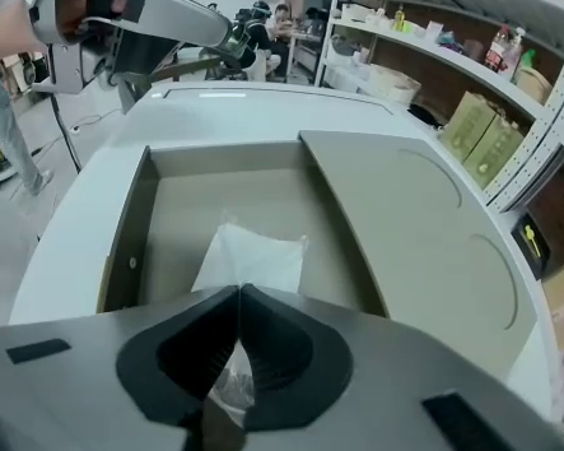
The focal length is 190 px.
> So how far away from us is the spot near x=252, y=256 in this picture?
13.5 cm
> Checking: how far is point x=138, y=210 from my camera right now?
11.5 cm
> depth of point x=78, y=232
11.7 cm
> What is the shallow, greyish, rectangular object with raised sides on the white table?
An open box
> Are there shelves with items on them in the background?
Yes, there are shelves holding bottles and other items.
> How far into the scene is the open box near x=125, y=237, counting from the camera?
9.7 cm
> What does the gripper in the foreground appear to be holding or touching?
It appears to be touching a thin, crinkled piece of white or clear material.
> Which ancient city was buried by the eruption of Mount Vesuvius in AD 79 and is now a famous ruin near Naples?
Pompeii
